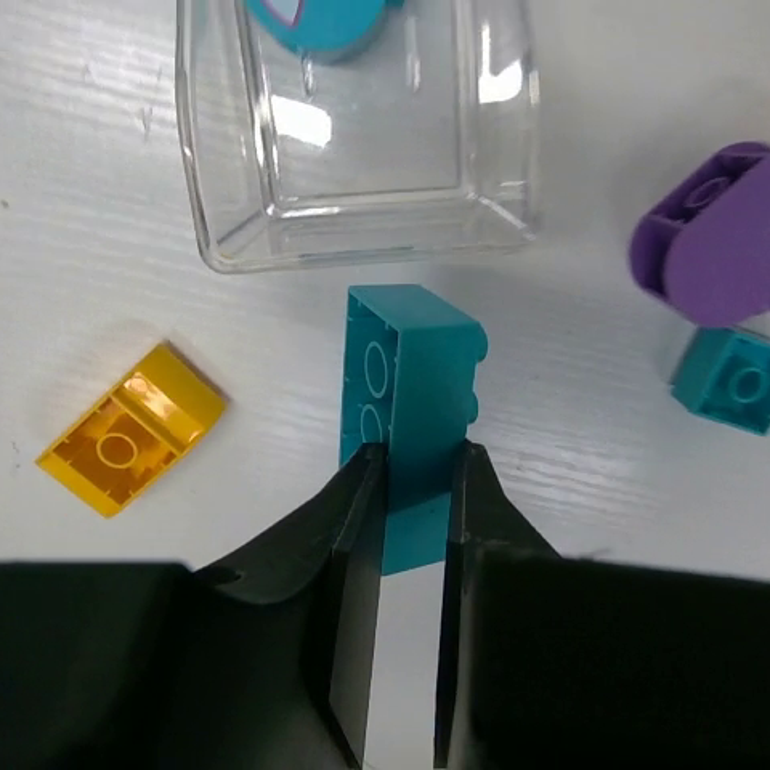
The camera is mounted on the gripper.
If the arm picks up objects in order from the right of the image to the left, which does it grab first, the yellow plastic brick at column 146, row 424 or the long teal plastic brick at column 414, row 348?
The long teal plastic brick
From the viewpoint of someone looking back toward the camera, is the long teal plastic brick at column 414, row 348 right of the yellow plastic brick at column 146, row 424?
No
